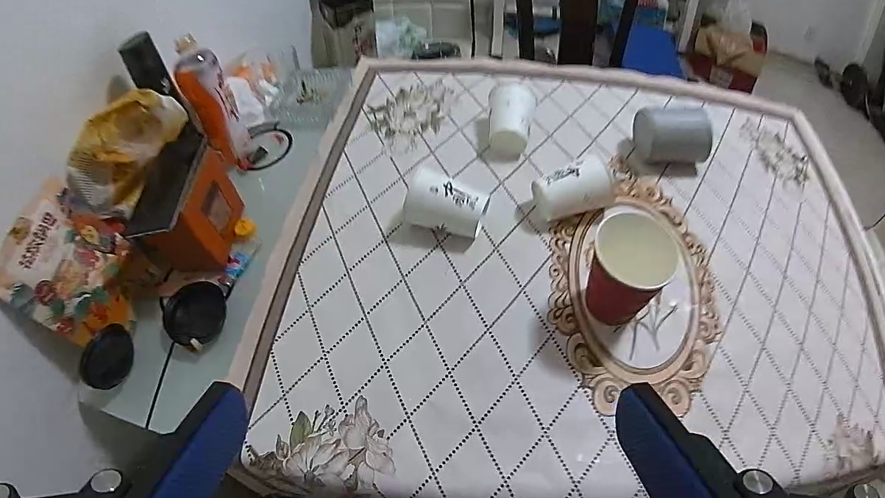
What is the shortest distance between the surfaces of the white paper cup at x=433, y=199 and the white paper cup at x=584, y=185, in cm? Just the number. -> 6
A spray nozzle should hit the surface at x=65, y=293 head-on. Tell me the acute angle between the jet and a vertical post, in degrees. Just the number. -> 62
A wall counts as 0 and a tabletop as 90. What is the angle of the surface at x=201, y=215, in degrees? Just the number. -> 0
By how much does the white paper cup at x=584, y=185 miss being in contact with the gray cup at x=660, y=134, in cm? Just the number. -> 11
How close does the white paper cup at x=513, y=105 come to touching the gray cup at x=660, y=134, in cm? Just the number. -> 14
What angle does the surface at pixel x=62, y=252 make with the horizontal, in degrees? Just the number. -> 55
